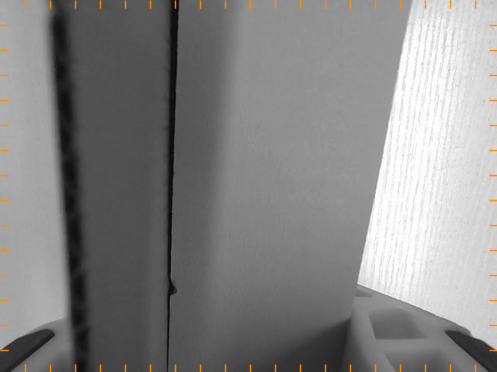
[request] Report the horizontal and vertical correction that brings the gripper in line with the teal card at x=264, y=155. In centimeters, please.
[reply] Right: 0.2 cm and up: 5.2 cm
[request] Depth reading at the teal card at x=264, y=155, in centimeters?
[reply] 5.8 cm
